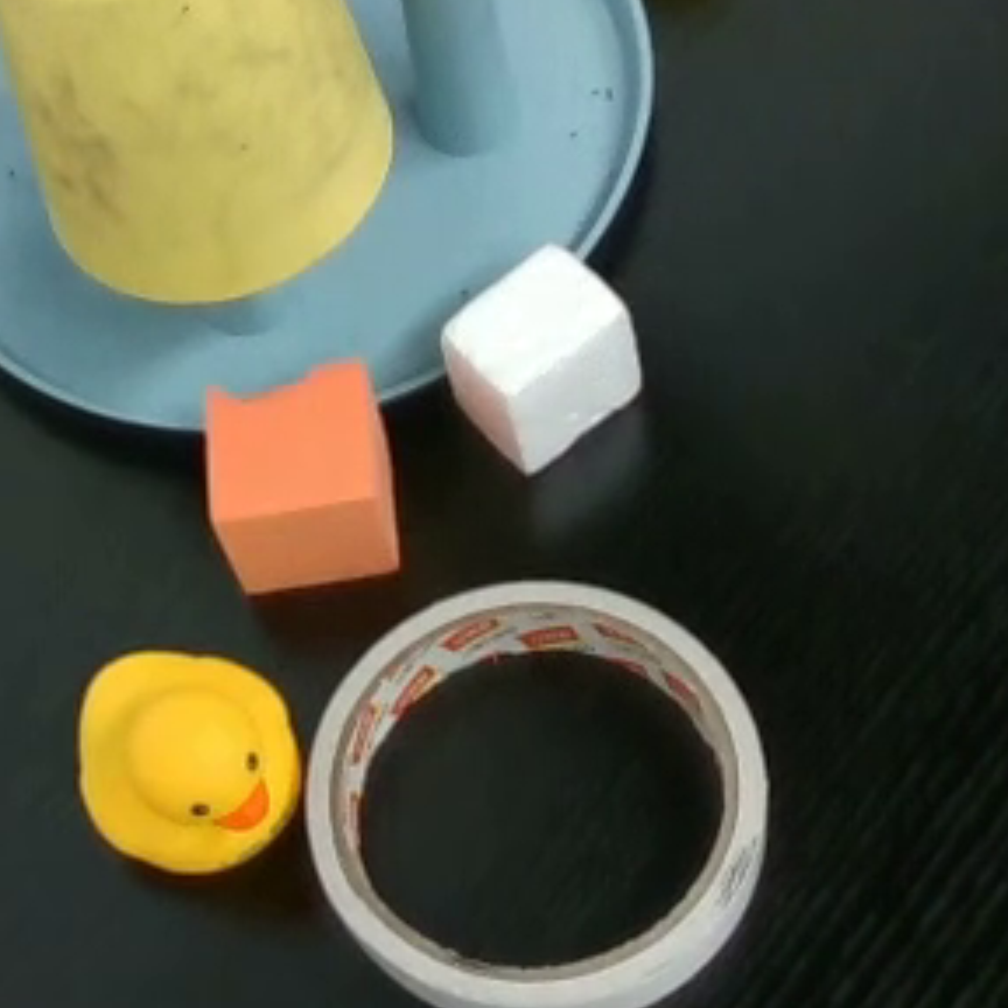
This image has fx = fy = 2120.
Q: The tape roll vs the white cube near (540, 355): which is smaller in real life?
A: white cube
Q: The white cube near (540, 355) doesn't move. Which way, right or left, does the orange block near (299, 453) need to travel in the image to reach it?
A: right
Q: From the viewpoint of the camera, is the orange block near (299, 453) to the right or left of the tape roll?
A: left
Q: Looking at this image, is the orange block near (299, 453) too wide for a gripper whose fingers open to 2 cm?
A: yes
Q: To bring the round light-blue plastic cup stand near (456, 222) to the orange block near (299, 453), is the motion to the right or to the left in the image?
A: left
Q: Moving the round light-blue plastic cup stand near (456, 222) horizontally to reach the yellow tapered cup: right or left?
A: left
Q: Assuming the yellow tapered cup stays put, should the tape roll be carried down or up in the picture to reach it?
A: up
